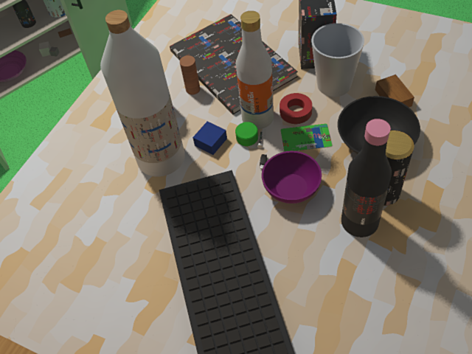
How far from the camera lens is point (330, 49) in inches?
40.87

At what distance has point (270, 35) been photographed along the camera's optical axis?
116.1 cm

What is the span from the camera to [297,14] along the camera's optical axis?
1193 millimetres

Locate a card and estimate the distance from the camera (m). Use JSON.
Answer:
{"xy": [306, 137], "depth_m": 0.995}

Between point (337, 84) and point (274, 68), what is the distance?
0.138 meters

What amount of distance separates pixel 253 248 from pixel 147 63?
321mm

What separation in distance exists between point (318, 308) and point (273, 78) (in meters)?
0.465

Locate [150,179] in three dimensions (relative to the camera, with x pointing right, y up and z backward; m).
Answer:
(-0.151, -0.005, -0.970)

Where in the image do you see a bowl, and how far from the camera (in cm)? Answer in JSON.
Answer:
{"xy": [291, 176], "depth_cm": 94.4}

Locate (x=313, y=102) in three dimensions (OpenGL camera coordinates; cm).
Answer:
(14.6, 14.1, -104.4)

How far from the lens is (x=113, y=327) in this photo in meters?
0.818

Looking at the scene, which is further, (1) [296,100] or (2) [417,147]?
(1) [296,100]

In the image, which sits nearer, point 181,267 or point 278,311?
point 278,311

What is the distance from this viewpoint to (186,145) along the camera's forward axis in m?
1.008

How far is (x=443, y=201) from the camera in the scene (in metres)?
0.896

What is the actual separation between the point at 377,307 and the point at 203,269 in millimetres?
262

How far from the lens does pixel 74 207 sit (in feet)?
3.114

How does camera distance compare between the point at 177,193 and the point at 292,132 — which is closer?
the point at 177,193

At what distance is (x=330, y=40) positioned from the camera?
102.5 cm
